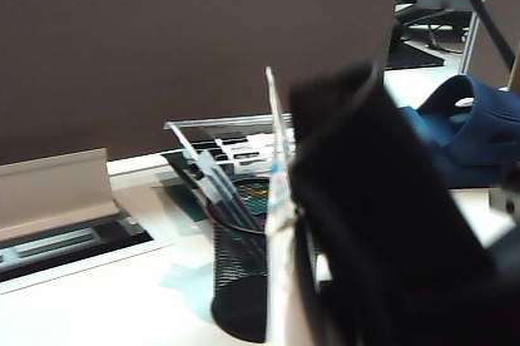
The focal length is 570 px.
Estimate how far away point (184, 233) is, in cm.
55.2
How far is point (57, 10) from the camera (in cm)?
51.2
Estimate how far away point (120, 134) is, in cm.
61.0
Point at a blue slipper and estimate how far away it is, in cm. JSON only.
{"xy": [475, 138], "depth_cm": 67.1}
